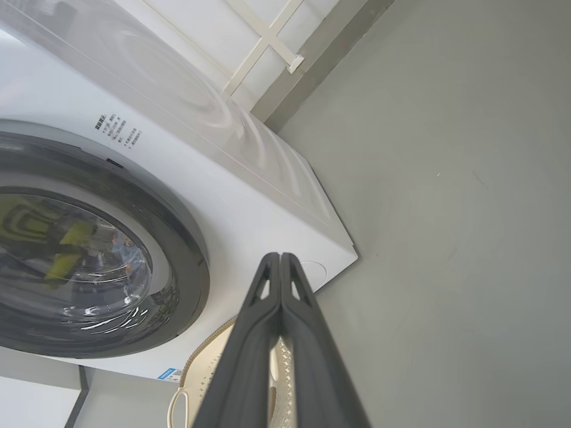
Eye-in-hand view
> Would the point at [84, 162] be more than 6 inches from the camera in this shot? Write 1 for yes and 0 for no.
1
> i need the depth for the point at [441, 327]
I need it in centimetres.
44.8
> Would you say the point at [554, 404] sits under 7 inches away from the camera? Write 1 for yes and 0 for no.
0
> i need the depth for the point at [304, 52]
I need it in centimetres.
105.5
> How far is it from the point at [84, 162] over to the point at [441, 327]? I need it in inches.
20.9
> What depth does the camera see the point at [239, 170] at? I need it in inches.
17.2
